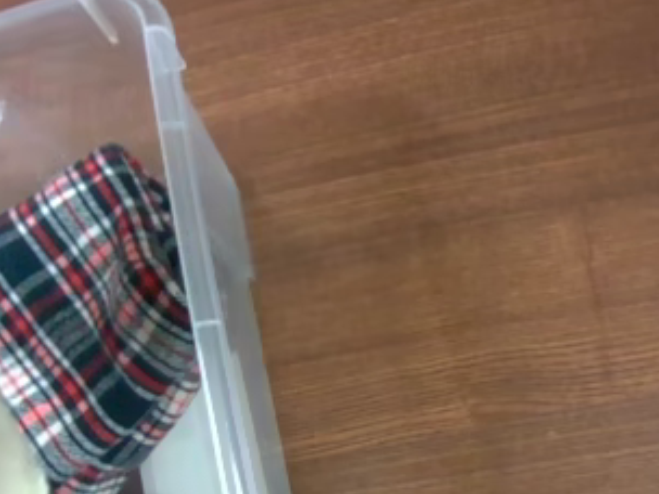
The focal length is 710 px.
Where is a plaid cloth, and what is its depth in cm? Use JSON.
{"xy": [76, 317], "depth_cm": 32.3}
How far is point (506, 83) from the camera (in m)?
0.398
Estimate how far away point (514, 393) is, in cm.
35.9
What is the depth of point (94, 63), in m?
0.309
